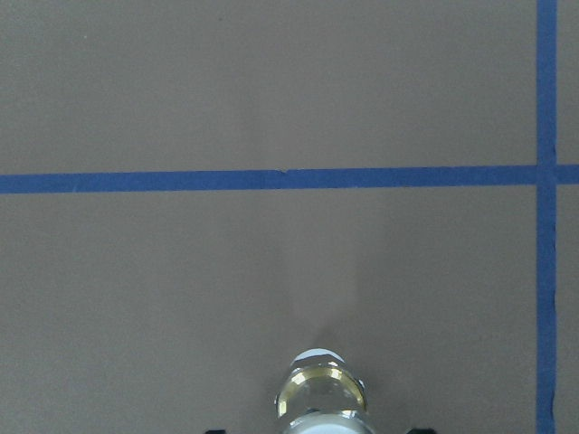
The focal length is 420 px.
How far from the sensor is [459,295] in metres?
0.220

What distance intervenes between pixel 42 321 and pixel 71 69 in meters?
0.136

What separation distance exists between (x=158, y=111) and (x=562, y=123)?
209 mm

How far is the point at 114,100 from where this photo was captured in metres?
0.221

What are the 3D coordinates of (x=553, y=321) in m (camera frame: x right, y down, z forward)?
(0.138, 0.054, 0.219)

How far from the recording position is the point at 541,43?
21.3 cm

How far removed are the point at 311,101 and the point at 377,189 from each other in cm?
5.7

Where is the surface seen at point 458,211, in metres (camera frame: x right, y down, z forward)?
(0.088, -0.004, 0.218)

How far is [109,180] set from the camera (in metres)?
0.223

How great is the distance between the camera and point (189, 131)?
0.221 metres

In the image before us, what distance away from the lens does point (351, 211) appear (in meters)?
0.220

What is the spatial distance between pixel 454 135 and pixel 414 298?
8.8 cm

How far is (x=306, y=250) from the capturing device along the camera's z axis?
0.726ft

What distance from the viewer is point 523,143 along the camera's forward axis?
216 mm

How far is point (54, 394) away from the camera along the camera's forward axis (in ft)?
0.751

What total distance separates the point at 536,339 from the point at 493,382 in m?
0.032

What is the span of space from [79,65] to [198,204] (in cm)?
9.7

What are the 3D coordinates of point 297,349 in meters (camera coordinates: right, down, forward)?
(0.004, 0.070, 0.224)
